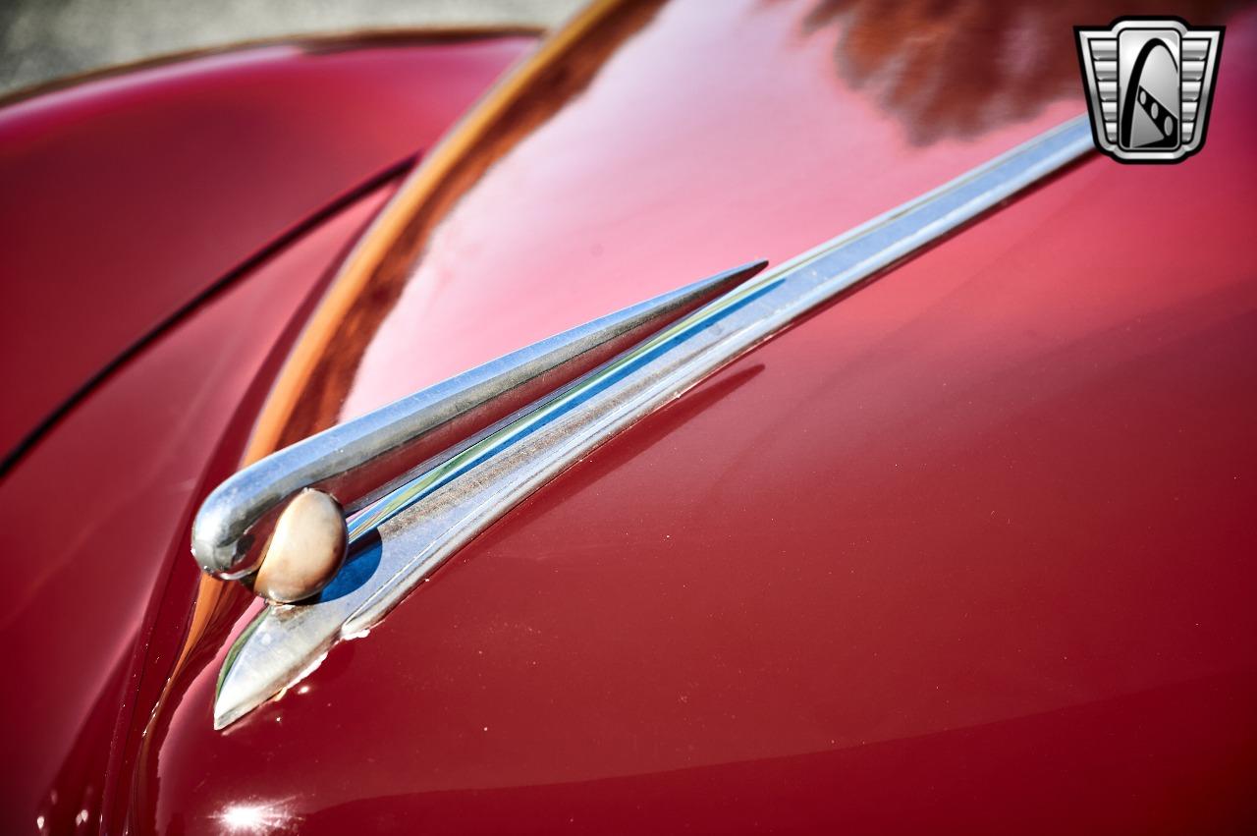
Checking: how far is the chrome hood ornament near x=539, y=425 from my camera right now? 66.0 cm
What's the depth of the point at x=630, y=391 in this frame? 67.7 cm
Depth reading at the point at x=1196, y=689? 62.6 cm
